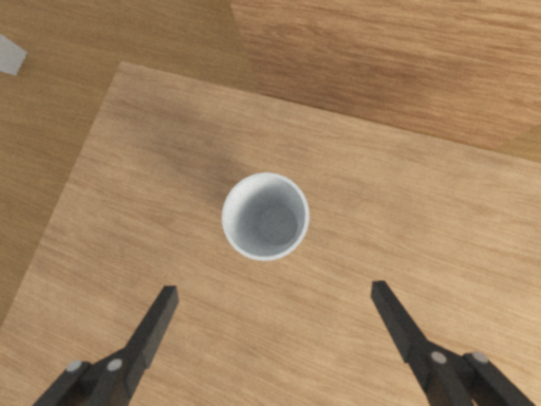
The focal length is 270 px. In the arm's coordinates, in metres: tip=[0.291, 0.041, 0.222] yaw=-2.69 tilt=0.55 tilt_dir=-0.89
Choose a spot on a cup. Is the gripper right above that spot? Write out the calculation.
Cup: at (265, 216)
Where the gripper would land: (295, 268)
Gap right in the picture: about -0.035 m
Gap up in the picture: about 0.067 m
Picture right, in the arm's axes = (cos(yaw), sin(yaw)) = (cos(-2.69), sin(-2.69)) = (-0.900, -0.436)
Picture up, in the arm's axes = (-sin(yaw), cos(yaw)) = (0.436, -0.900)
Move = gap right * picture right + gap up * picture up = -0.035 * (-0.900, -0.436) + 0.067 * (0.436, -0.900) = (0.061, -0.045) m
Goal = tip + move = (0.291, 0.041) + (0.061, -0.045) = (0.352, -0.004) m
Length of the move = sqrt(0.061^2 + (-0.045)^2) = 0.076 m
Lined up (within 0.02 m)? 0.076 >= 0.02, so no
